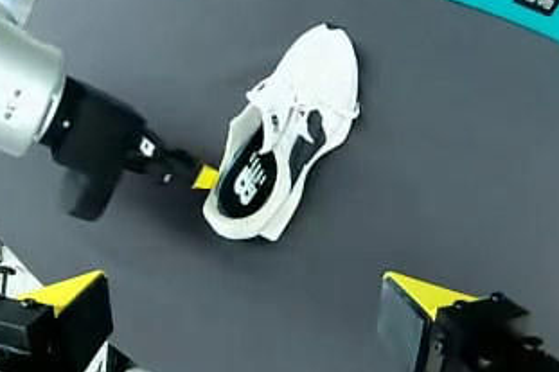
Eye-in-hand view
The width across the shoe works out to eleven centimetres.
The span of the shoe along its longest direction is twenty-eight centimetres.
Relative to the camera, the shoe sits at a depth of forty-two centimetres.
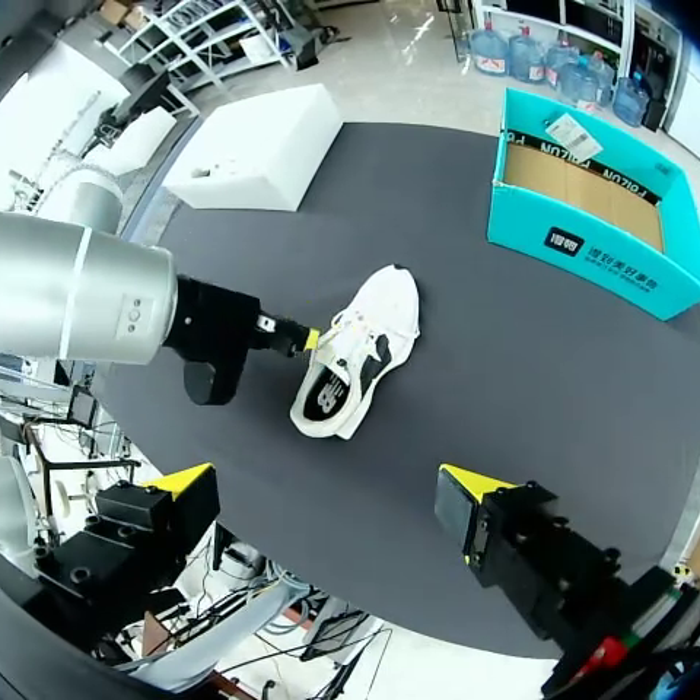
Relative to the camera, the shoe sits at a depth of forty-two centimetres.
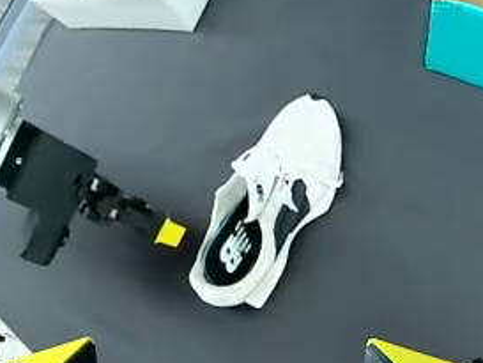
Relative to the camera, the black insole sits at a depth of forty-four centimetres.
